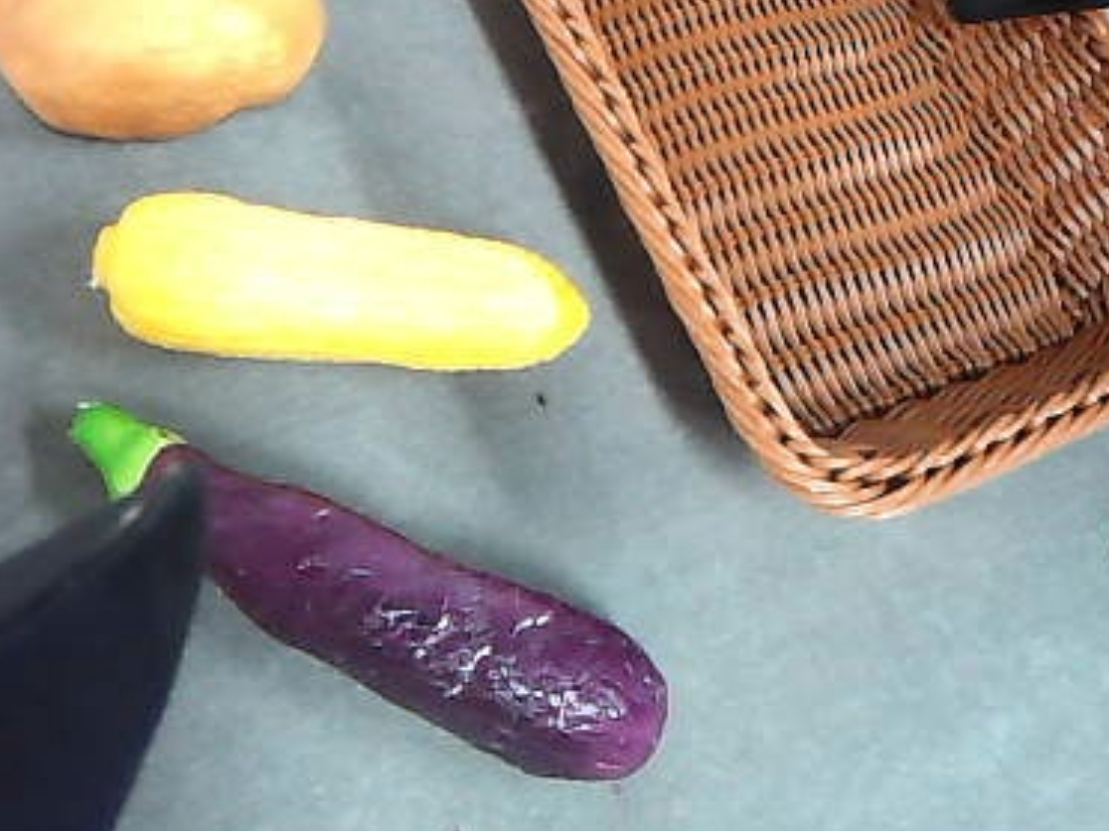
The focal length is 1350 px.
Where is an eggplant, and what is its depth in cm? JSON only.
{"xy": [409, 603], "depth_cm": 33.2}
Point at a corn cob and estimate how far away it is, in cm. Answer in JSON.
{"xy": [338, 284], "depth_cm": 36.8}
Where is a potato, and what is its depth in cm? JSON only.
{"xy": [153, 31], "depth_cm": 37.6}
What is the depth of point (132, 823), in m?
0.325
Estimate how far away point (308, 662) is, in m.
0.355
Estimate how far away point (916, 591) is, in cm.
41.3
